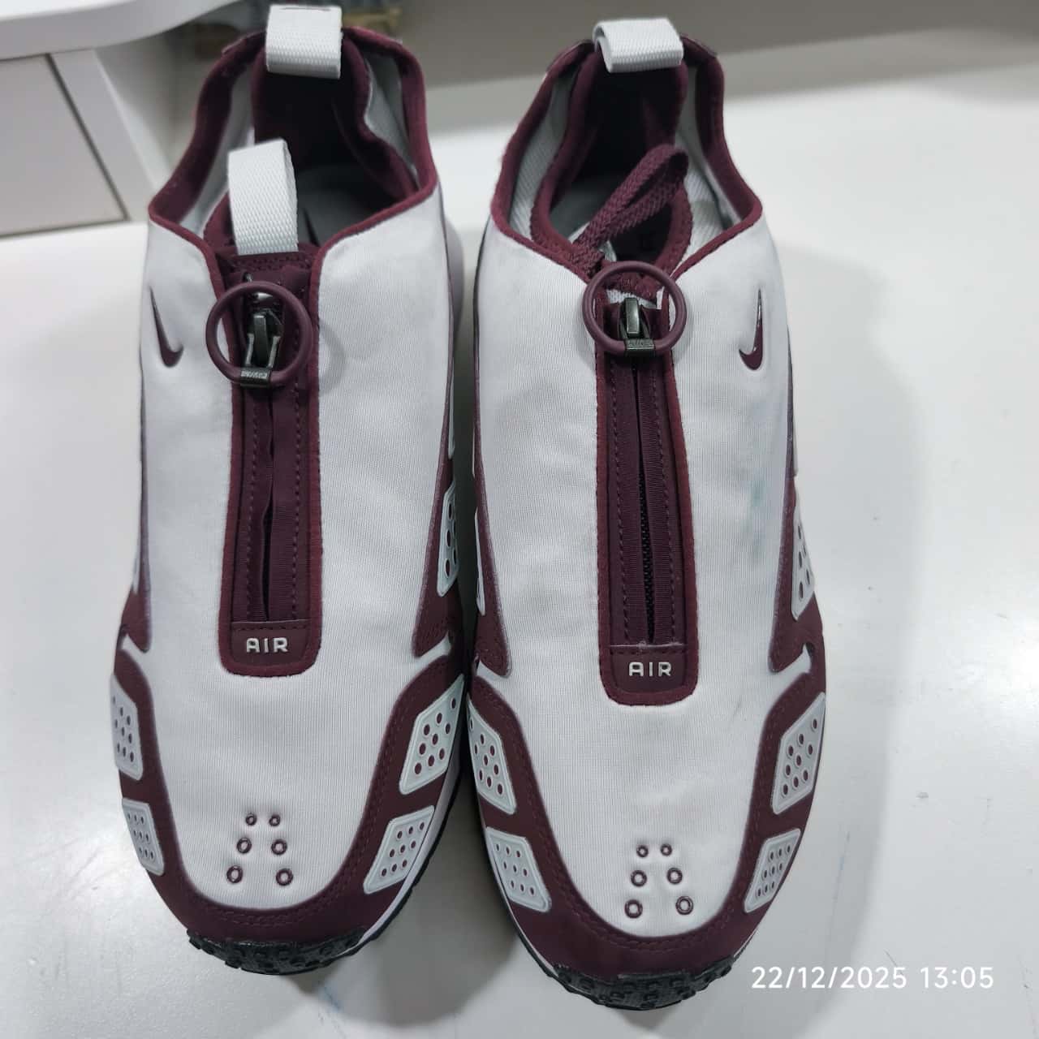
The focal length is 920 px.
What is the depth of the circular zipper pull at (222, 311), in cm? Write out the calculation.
Opposite edges: (205, 333), (314, 333)
Real size ≈ 3.0 cm
Apparent size = 314 − 205 = 109 px
Distance = focal length × real size ÷ apparent size = 920 × 3.0 ÷ 109 = 25.3 cm
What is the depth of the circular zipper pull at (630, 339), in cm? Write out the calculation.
Opposite edges: (581, 308), (687, 308)
Real size ≈ 3.0 cm
Apparent size = 687 − 581 = 106 px
Distance = focal length × real size ÷ apparent size = 920 × 3.0 ÷ 106 = 26.0 cm
